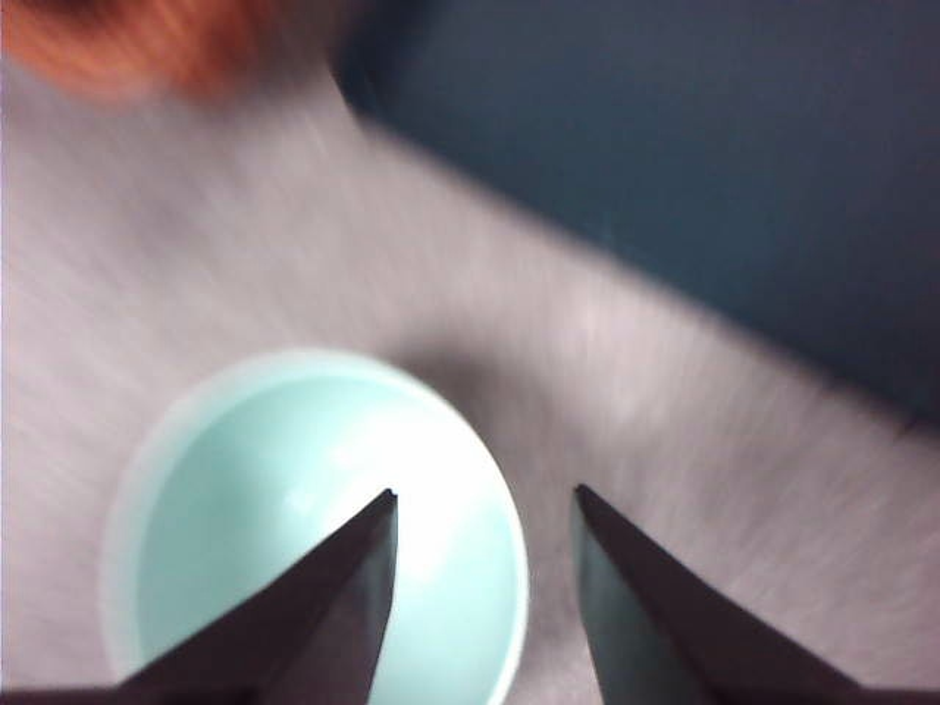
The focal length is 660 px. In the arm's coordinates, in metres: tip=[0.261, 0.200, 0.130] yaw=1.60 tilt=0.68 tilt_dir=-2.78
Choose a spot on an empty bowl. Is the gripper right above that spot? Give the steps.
Empty bowl: pixel (309, 513)
Going straight down, the gripper lands at: (563, 521)
Error right in the image ≈ -0.090 m
Error up in the image ≈ 0.003 m
Image right, in the arm's axes = (cos(yaw), sin(yaw)) = (cos(1.60), sin(1.60)) = (-0.029, 1.000)
Image up, in the arm's axes = (-sin(yaw), cos(yaw)) = (-1.000, -0.029)
Move = error right × image right + error up × image up = -0.090 × (-0.029, 1.000) + 0.003 × (-1.000, -0.029) = (0.000, -0.090) m
Target = tip + move = (0.261, 0.200) + (0.000, -0.090) = (0.261, 0.110) m
Length of the move = √(0.000² + (-0.090)²) = 0.090 m
Lined up (within 0.02 m)? 0.090 ≥ 0.02, so no
